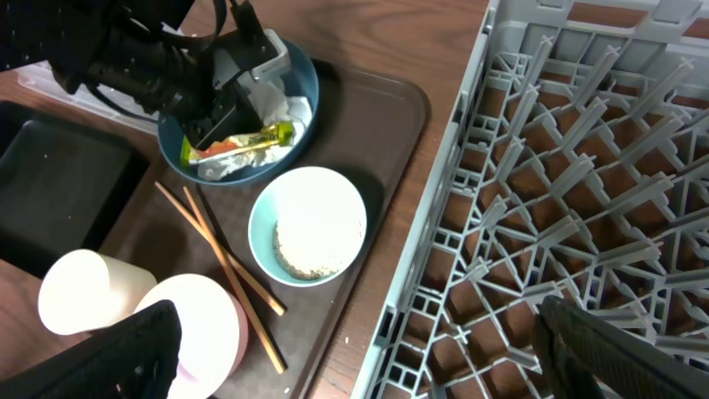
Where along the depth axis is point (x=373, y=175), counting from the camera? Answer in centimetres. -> Approximately 40.6 cm
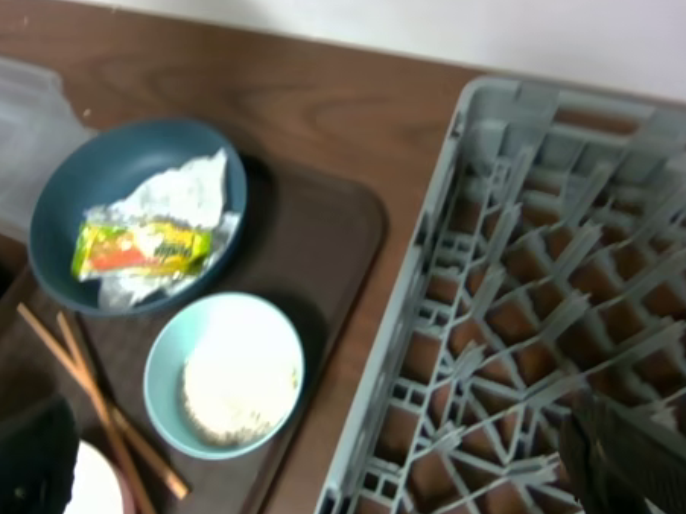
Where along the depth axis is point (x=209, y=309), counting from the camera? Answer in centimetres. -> Approximately 38.7 cm
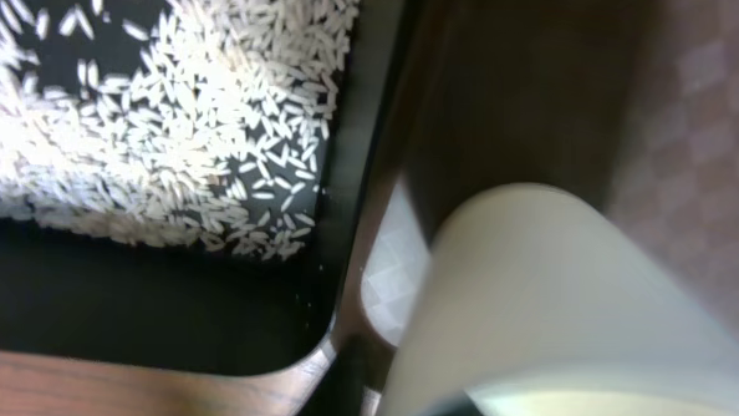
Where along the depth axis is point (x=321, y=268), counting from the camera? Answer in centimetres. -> Approximately 13.2 cm
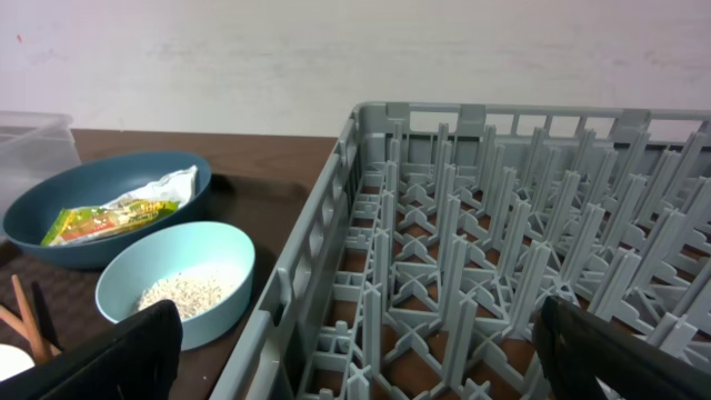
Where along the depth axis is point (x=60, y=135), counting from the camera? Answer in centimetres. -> Approximately 43.4 cm
